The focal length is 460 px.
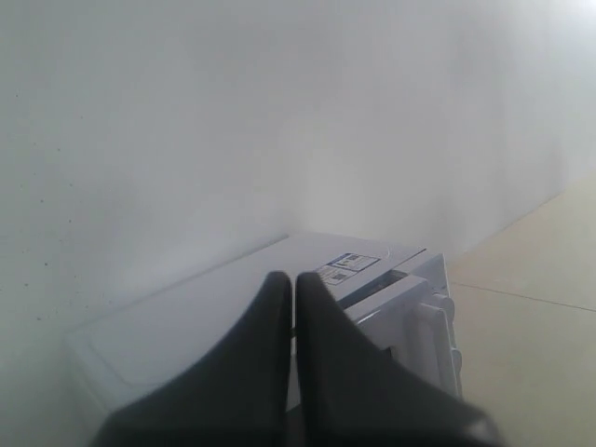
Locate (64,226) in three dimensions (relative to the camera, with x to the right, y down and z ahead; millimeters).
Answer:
(-303, 31, 605)

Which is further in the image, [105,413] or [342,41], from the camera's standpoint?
[342,41]

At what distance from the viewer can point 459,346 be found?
83.5 cm

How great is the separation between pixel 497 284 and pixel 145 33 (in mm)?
875

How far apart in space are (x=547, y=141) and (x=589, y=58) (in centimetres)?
40.1

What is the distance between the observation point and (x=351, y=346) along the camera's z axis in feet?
0.255

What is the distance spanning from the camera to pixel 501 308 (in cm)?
93.5

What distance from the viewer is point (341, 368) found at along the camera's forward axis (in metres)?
0.070

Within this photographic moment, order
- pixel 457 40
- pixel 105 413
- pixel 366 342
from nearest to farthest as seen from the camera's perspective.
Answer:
1. pixel 366 342
2. pixel 105 413
3. pixel 457 40

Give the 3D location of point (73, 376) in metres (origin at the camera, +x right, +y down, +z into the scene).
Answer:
(-0.274, 0.214, 0.569)

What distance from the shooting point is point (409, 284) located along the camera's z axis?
543mm

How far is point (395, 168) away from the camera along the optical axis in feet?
3.277

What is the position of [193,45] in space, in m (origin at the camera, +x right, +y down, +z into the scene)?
(-0.155, -0.237, 0.693)

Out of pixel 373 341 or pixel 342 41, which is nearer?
pixel 373 341

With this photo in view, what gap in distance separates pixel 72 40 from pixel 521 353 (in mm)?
838

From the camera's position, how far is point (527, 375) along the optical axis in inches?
28.72

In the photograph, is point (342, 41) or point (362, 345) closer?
point (362, 345)

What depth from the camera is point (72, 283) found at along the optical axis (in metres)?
0.615

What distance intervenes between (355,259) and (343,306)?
119 millimetres

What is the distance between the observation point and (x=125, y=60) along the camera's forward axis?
0.636m

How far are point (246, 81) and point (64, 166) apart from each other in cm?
30.7

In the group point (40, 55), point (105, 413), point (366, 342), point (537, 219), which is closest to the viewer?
point (366, 342)

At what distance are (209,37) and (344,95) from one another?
0.959ft
